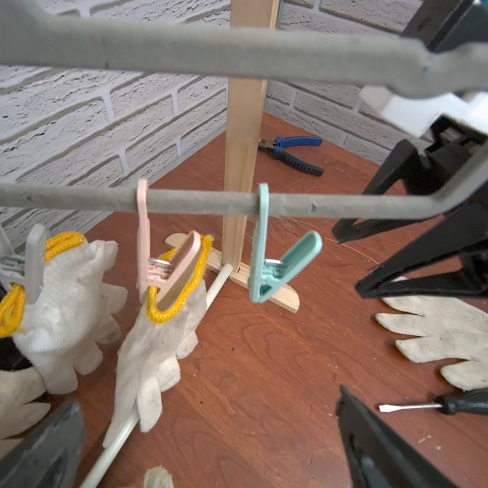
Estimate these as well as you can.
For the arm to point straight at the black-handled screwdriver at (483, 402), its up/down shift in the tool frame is 20 centimeters down.
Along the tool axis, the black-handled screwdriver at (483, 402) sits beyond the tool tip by 15 centimeters.
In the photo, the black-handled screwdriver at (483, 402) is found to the right of the gripper.
